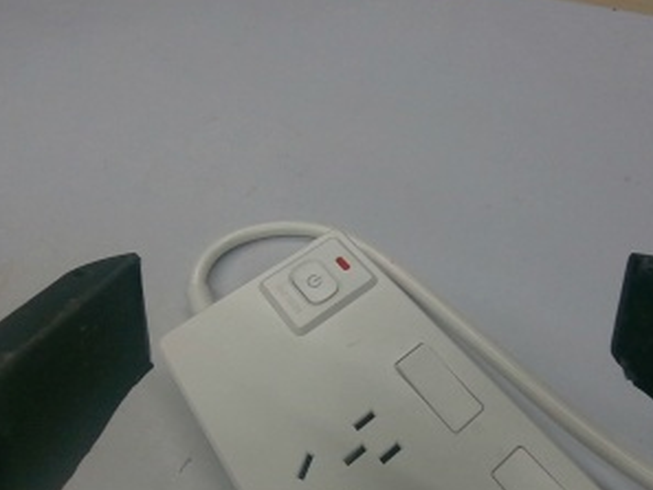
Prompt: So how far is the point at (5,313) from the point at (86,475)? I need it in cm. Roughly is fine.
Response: 9 cm

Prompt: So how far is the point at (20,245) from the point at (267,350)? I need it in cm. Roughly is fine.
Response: 15 cm

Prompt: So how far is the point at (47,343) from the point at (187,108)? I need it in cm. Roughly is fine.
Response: 26 cm

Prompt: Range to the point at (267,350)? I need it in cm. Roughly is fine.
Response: 17 cm

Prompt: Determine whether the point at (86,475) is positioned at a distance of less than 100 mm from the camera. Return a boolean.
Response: False

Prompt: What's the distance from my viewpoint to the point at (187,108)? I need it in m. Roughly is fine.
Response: 0.30 m

